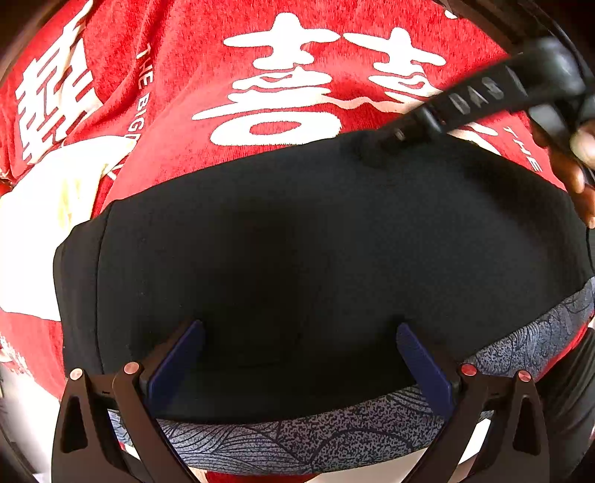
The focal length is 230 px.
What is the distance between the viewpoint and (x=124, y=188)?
0.185 m

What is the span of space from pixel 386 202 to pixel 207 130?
184 millimetres

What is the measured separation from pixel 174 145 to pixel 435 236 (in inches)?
9.66

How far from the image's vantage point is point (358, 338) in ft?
0.342

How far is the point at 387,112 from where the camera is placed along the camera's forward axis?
0.191 m

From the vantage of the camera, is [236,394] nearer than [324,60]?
Yes

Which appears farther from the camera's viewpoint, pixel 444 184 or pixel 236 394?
pixel 444 184

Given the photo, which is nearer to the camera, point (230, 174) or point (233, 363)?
point (233, 363)

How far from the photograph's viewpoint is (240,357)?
102mm

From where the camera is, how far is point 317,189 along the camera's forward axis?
0.128m

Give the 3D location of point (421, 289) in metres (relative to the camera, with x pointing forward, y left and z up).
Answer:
(0.109, -0.066, -0.020)

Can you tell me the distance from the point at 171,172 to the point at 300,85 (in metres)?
0.183

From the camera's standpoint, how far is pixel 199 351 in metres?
0.098

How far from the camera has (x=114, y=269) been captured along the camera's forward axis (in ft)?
0.363

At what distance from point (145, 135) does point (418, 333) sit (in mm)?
368

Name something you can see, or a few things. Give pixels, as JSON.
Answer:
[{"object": "red blanket", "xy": [186, 55]}]

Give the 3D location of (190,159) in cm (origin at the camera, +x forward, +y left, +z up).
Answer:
(17.6, 9.6, 8.2)

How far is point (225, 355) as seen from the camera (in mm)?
102
